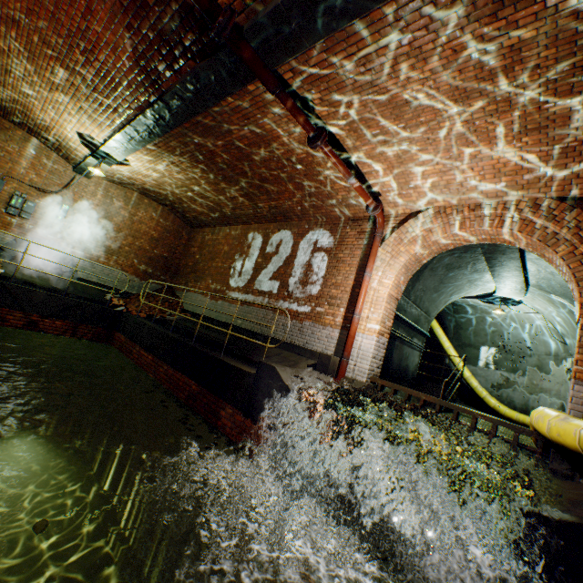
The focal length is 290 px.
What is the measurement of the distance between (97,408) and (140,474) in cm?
381

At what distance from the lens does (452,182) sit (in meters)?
5.73

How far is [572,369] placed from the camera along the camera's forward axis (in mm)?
4527

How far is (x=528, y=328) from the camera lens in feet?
38.2

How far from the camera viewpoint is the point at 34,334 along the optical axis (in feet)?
28.4

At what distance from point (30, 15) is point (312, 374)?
8.11 metres

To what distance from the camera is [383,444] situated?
4461 mm

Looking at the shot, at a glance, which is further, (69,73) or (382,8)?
(69,73)

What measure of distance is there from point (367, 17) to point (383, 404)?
22.5 feet

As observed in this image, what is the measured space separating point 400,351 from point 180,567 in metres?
7.54

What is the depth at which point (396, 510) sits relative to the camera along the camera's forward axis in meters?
3.49

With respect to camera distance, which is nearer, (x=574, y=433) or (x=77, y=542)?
(x=574, y=433)

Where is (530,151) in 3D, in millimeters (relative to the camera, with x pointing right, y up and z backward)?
(3788, 2215, -4617)

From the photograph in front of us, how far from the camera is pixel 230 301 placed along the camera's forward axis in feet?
33.9

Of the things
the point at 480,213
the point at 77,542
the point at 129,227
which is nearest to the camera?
the point at 480,213

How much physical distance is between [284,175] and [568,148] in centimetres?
545

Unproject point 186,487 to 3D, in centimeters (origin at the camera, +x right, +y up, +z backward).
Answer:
(-202, -378, -561)

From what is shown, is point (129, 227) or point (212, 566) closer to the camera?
point (212, 566)

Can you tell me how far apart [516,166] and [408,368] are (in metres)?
7.09

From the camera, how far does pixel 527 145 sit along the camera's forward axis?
455cm

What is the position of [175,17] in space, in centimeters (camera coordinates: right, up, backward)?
(-162, 381, -405)

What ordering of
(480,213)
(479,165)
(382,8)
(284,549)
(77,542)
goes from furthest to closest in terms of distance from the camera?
1. (77,542)
2. (480,213)
3. (479,165)
4. (284,549)
5. (382,8)

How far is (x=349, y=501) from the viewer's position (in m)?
3.86
